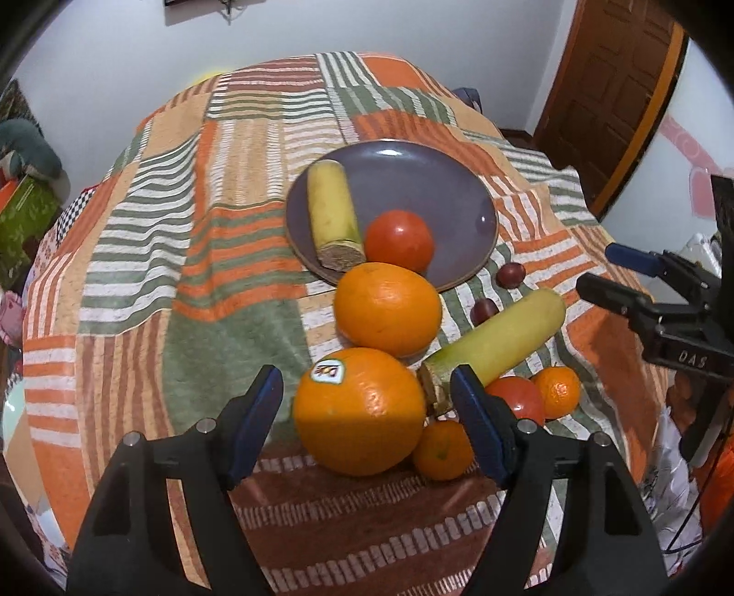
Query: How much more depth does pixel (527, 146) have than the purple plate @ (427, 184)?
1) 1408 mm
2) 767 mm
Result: 1)
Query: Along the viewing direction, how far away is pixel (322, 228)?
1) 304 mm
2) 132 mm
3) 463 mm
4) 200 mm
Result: 4)
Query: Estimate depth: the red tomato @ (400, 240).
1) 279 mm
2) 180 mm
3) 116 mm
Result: 2)
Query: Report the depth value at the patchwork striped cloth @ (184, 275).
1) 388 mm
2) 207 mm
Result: 2)
